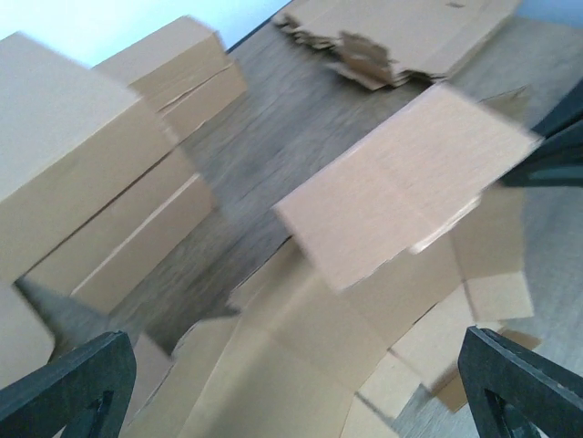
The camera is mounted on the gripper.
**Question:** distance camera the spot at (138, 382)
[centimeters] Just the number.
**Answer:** 33.7

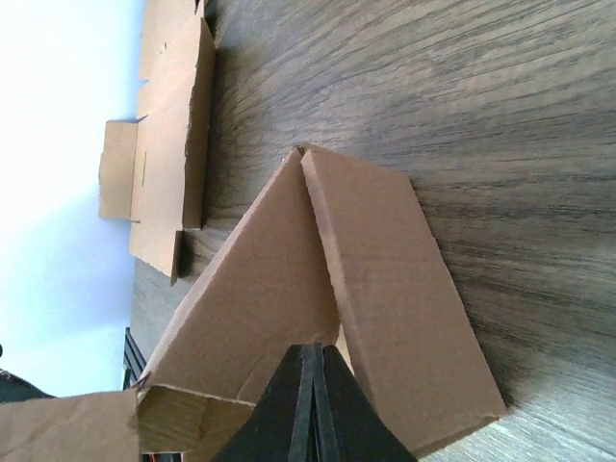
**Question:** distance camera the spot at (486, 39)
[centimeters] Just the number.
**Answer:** 12.9

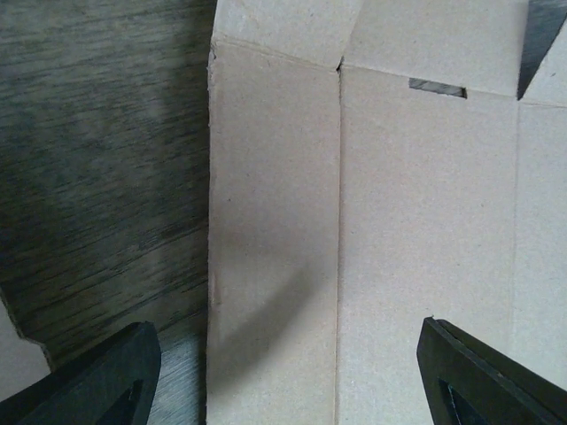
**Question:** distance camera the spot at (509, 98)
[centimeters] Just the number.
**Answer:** 15.7

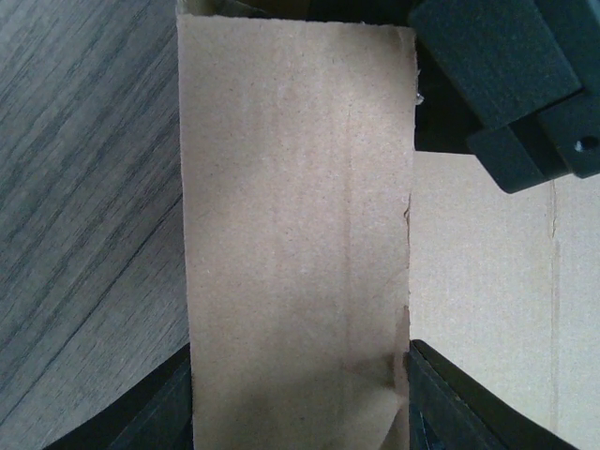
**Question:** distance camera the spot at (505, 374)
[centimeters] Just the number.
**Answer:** 17.7

